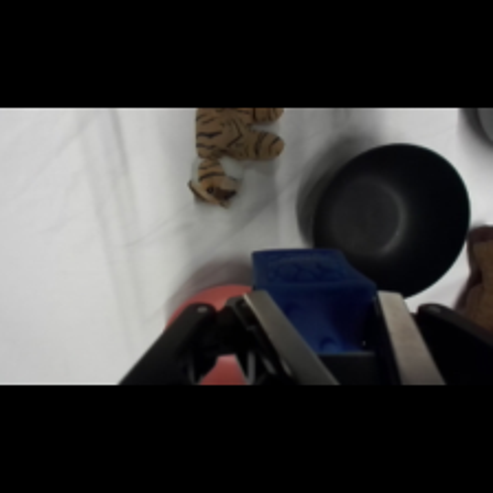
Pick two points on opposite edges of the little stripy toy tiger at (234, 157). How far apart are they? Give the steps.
Real size ≈ 8.6 cm
Endpoints: (199, 157), (276, 157)
Size in pixels = 276 − 199 = 77 px
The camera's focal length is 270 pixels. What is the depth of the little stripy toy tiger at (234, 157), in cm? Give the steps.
Depth = focal length × real size ÷ size in pixels = 270 × 8.6 ÷ 77 = 30.2 cm
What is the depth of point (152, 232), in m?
0.34
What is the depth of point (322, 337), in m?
0.12
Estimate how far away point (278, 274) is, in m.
0.13
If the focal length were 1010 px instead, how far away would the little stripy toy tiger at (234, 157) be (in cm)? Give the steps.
Depth = focal length × real size ÷ size in pixels = 1010 × 8.6 ÷ 77 = 112.8 cm
